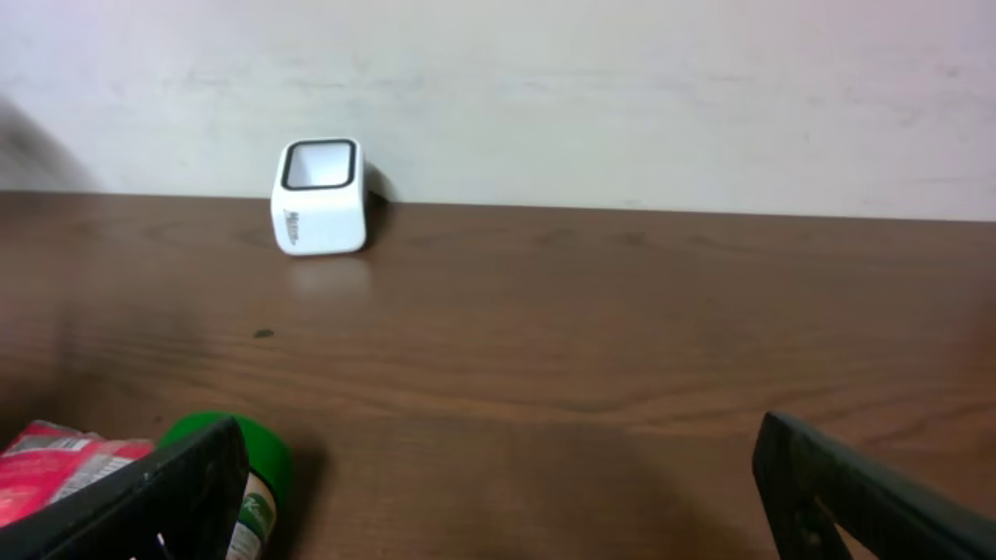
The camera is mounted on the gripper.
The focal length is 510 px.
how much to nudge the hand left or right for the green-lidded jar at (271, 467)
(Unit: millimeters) Left by 109 millimeters
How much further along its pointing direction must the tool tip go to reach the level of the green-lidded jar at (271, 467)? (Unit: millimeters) 111 millimeters
